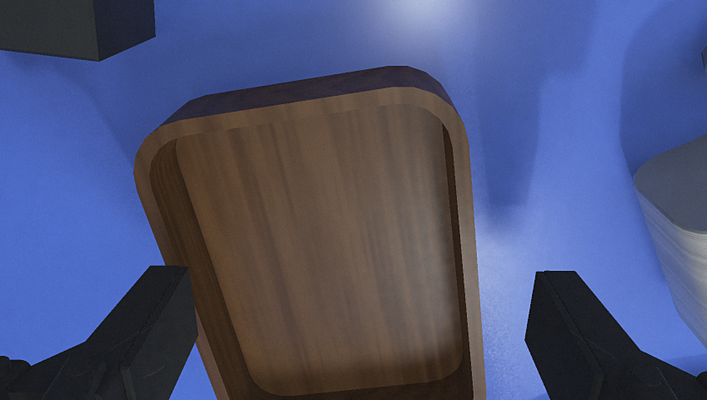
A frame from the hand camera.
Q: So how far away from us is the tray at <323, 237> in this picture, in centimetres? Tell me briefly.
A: The tray at <323, 237> sits about 15 centimetres away.
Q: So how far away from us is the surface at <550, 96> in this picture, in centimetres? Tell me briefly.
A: The surface at <550, 96> sits about 14 centimetres away.
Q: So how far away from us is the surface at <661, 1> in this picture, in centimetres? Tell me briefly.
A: The surface at <661, 1> sits about 13 centimetres away.
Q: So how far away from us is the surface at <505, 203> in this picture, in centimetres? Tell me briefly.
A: The surface at <505, 203> sits about 15 centimetres away.
